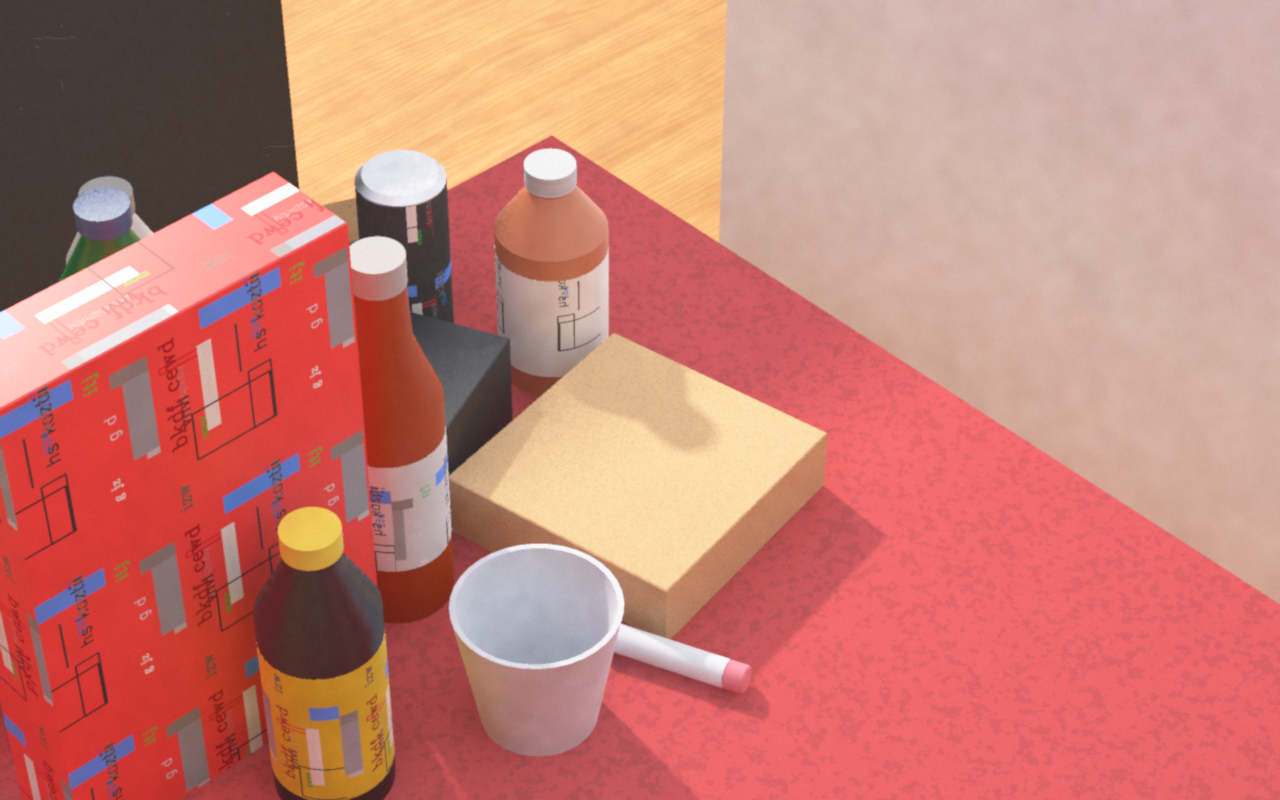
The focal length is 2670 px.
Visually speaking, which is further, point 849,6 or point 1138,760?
point 849,6

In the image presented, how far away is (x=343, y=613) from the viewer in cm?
127.0

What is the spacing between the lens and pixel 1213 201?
161.7 centimetres

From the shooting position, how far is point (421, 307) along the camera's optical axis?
5.164 feet

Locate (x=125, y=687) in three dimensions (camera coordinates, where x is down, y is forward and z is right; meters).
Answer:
(0.138, 1.283, -0.247)

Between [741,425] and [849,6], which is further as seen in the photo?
[849,6]

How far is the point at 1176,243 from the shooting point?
165.7 centimetres

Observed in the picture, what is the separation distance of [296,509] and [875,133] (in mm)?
656

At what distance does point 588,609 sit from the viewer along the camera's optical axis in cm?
139.2

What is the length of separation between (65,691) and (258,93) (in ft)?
2.871

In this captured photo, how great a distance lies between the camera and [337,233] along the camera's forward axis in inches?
48.49

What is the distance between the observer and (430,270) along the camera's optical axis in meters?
1.560

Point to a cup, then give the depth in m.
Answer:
(537,627), 1.411 m

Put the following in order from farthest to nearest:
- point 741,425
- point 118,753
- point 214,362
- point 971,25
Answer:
1. point 971,25
2. point 741,425
3. point 118,753
4. point 214,362

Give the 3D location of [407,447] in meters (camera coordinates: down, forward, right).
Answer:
(0.024, 1.372, -0.120)

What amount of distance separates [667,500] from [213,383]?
331mm

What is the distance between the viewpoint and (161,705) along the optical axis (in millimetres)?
1309

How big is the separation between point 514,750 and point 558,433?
207 mm
